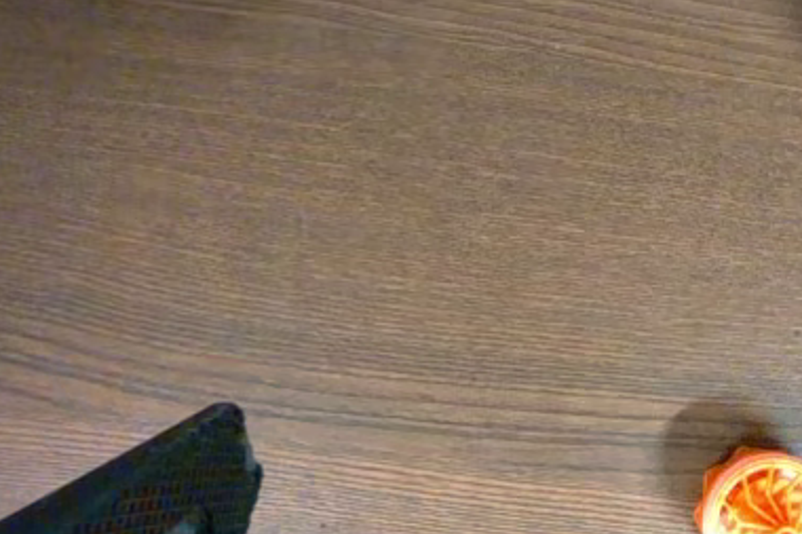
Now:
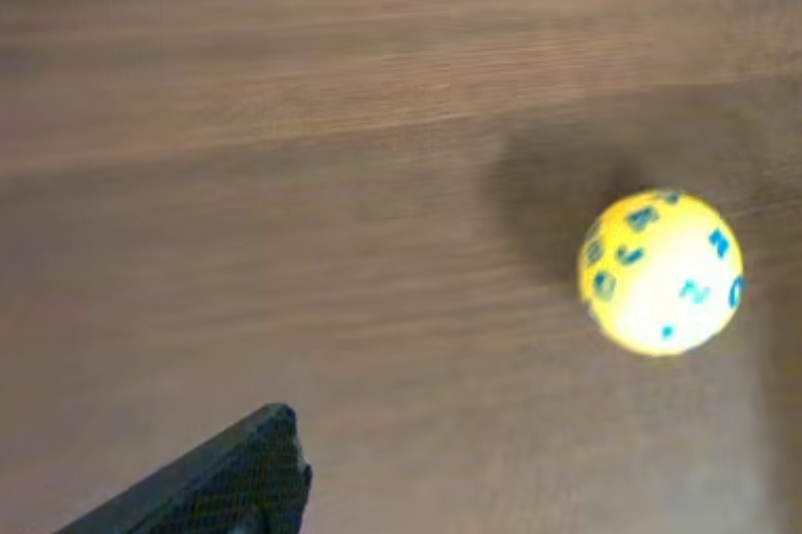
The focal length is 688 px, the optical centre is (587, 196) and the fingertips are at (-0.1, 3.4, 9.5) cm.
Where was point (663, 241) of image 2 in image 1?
out of view
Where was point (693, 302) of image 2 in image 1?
out of view
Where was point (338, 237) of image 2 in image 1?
out of view
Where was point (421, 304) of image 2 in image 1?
[693, 24]
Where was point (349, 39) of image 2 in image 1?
out of view
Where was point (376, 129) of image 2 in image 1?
out of view
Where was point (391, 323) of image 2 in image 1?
[661, 33]
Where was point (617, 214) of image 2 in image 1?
out of view
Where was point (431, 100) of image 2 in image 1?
out of view
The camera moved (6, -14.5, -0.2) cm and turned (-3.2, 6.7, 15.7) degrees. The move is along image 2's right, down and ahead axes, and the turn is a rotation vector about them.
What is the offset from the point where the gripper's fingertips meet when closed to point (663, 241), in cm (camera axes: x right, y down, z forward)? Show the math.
In image 1: out of view, so can't triangulate
Estimated depth ≈ 25.6 cm
Right of the camera = (x − centre x) × depth ÷ focal length = (663 − 587) × 25.6 ÷ 688 = 2.8 cm
Down from the camera = (y − centre y) × depth ÷ focal length = (241 − 196) × 25.6 ÷ 688 = 1.7 cm
From the fingertips = (right, down, depth) − fingertips = (2.8, 1.7, 25.6) − (-0.1, 3.4, 9.5) = (2.9, -1.7, 16.1) cm
Would closing now pinch that exact spot? no
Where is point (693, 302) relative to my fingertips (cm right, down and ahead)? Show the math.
In image 1: out of view, so can't triangulate
Estimated depth ≈ 25.7 cm
Right of the camera = (x − centre x) × depth ÷ focal length = (693 − 587) × 25.7 ÷ 688 = 4.0 cm
Down from the camera = (y − centre y) × depth ÷ focal length = (302 − 196) × 25.7 ÷ 688 = 4.0 cm
From the fingertips = (right, down, depth) − fingertips = (4.0, 4.0, 25.7) − (-0.1, 3.4, 9.5) = (4.1, 0.6, 16.2) cm
Would closing now pinch that exact spot? no
